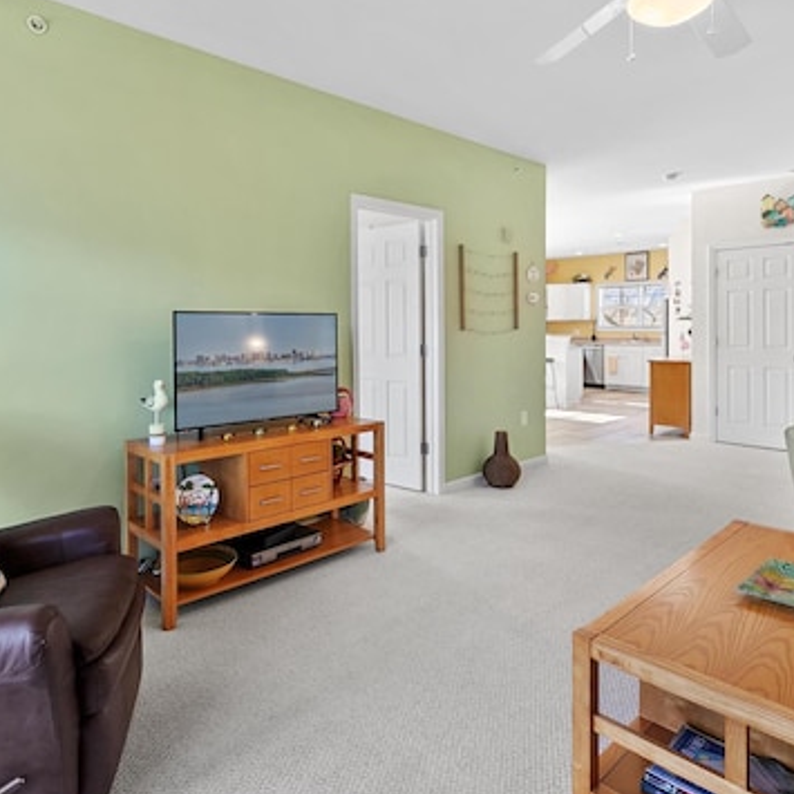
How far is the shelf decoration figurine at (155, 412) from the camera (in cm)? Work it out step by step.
Edge pixels: (152, 382), (163, 441)
Actual size ≈ 26.3 cm
Size in pixels = √((163 - 152)² + (441 - 382)²) = 60 px
Focal length ≈ 610 px
Distance = focal length × actual size / size in pixels = 610 × 26.3 / 60 = 267.4 cm
